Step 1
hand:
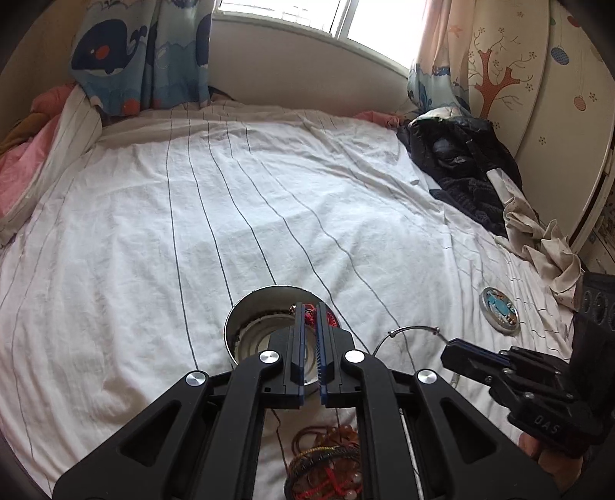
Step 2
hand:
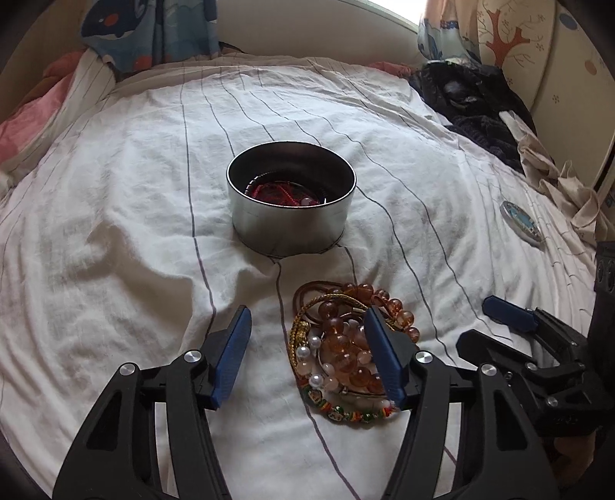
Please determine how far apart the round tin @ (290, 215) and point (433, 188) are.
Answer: About 19.7 centimeters
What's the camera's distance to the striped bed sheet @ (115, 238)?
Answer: About 11.8 centimeters
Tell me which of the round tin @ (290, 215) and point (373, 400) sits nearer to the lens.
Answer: Point (373, 400)
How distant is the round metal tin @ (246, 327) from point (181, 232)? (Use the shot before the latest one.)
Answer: About 17.7 centimeters
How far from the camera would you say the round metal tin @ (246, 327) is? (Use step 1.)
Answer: About 19.6 centimeters
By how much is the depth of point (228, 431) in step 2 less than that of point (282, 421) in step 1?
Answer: 7.2 centimeters
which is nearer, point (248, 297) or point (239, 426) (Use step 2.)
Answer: Point (239, 426)
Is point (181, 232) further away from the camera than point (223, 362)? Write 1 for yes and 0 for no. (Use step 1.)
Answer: 1
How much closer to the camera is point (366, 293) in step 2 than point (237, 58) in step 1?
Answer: 51.8 centimeters
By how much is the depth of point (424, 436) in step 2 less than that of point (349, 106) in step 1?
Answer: 95.2 centimeters
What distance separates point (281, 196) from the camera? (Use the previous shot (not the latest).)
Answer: About 42.4 centimeters
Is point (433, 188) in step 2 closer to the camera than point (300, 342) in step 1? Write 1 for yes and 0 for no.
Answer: 0
